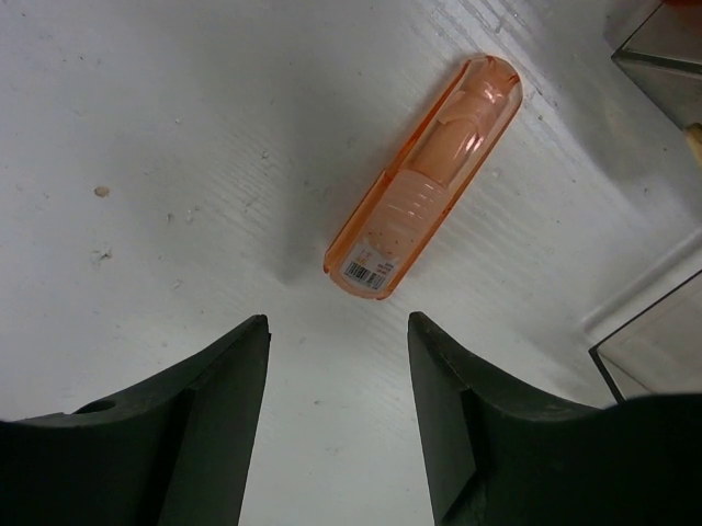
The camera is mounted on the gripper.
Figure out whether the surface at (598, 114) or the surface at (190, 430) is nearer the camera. surface at (190, 430)
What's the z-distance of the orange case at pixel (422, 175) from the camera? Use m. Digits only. 0.131
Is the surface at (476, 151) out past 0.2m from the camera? Nope
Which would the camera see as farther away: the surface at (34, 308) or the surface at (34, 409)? surface at (34, 409)
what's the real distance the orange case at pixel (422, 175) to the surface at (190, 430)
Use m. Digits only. 0.093
